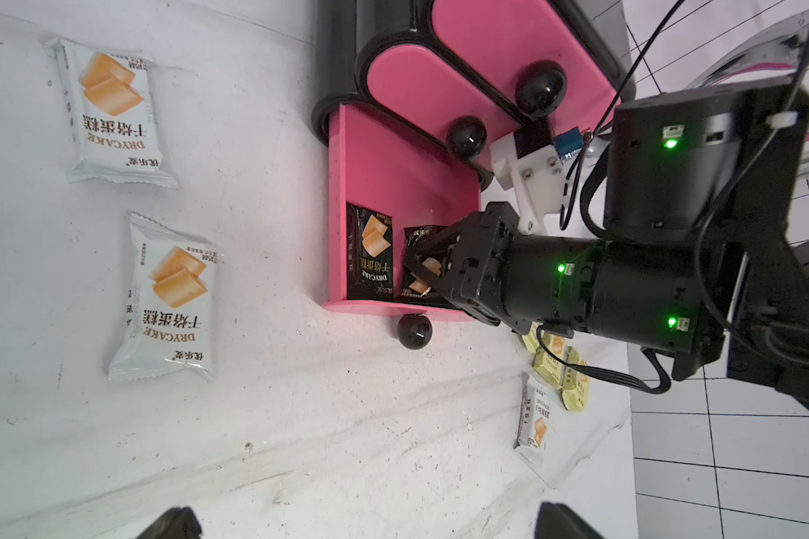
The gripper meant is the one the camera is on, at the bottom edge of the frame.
* **the black cookie packet at pixel 418,251 distance (gripper tips):** 21.7 centimeters
* **the pink drawer at pixel 382,172 distance (gripper tips):** 26.3 centimeters
